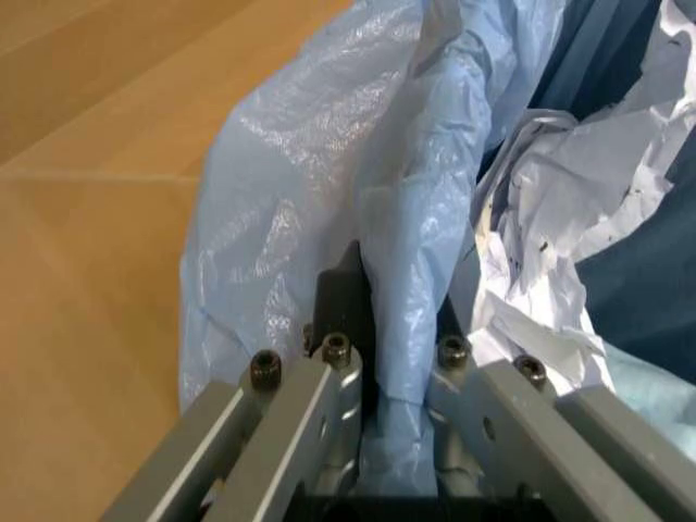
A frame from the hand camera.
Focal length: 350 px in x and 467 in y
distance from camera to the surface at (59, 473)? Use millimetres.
326 mm.

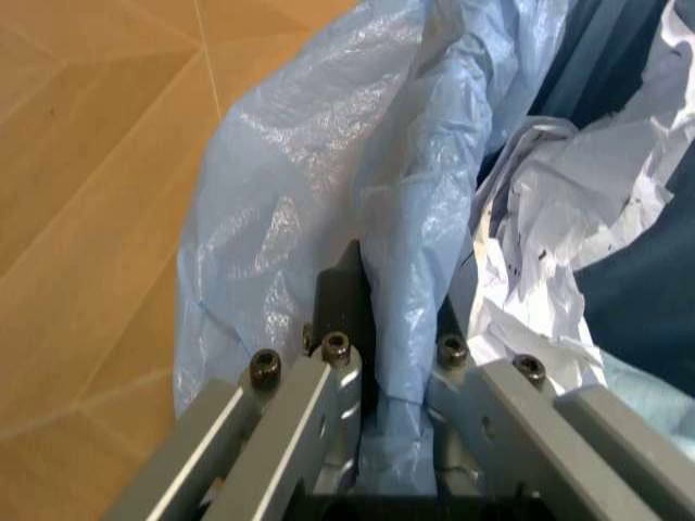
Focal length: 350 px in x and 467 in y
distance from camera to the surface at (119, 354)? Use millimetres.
385 mm.

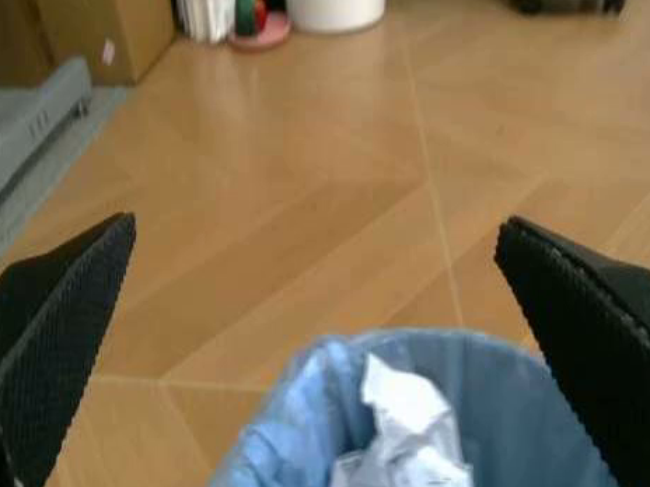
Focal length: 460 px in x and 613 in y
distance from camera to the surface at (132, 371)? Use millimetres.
597 mm.

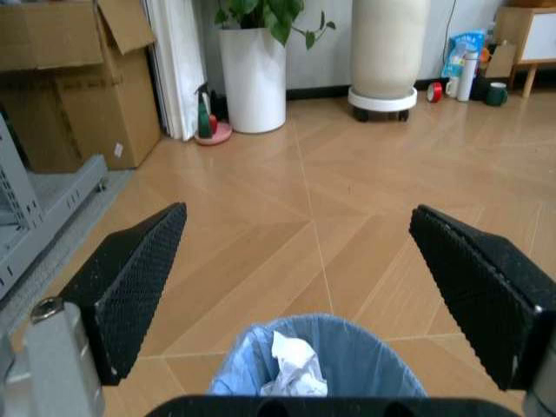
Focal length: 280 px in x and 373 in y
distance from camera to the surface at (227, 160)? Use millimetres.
1350 mm.

